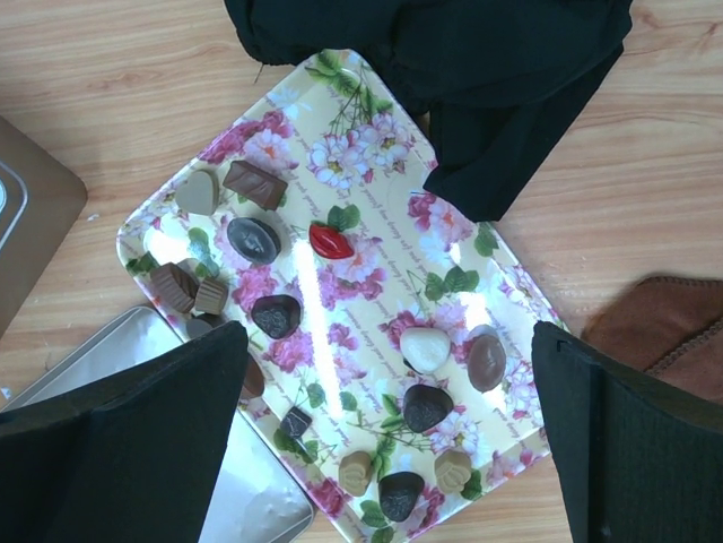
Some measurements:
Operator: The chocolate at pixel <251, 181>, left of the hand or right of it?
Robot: left
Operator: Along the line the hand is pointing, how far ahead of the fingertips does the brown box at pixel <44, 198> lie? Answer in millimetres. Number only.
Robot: 150
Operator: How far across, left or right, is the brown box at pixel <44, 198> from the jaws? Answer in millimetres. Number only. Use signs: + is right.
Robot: -226
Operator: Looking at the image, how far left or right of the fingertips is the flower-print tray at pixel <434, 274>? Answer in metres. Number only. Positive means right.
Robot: +0.023
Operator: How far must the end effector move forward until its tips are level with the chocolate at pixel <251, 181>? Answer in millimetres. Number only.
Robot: 163
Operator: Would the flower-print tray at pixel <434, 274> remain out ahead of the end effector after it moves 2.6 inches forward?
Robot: Yes.
